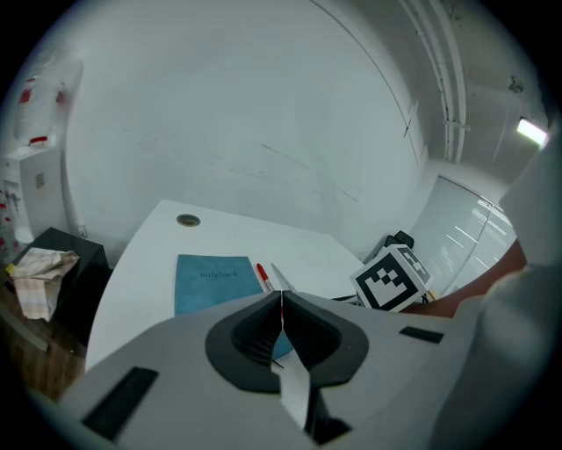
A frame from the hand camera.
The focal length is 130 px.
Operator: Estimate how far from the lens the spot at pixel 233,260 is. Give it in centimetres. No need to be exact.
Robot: 27cm.
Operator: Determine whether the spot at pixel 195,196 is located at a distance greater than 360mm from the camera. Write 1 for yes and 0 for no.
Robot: 1
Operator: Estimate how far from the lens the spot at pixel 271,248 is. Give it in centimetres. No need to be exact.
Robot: 41cm.
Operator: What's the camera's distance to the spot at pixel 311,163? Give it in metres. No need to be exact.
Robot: 0.76m.
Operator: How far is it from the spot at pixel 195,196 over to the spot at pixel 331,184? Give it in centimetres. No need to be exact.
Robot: 86cm.
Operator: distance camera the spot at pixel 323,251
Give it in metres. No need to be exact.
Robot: 0.55m.
